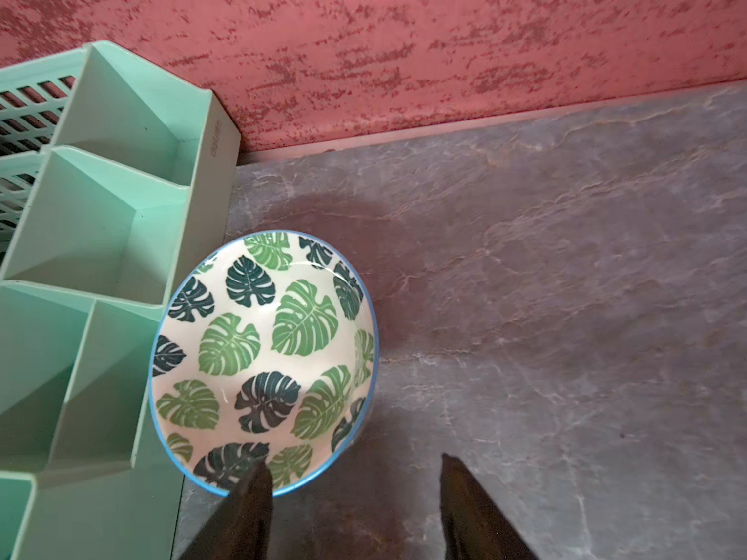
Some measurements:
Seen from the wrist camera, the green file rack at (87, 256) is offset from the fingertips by 17 cm left.
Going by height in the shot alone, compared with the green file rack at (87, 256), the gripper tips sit lower.
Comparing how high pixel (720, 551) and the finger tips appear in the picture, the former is lower.
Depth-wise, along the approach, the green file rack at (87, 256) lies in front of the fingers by 14 cm.
